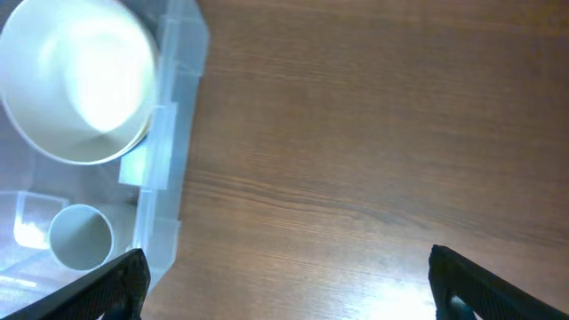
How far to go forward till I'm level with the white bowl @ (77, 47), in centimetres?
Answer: ~33.0 centimetres.
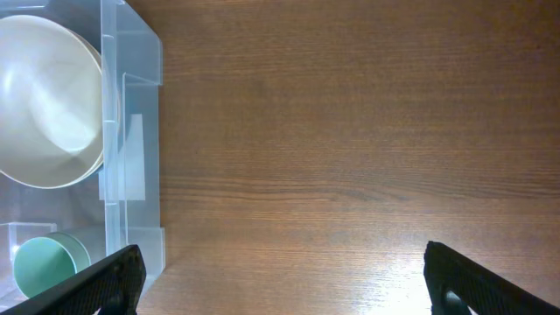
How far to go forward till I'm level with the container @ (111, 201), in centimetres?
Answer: ~16.0 centimetres.
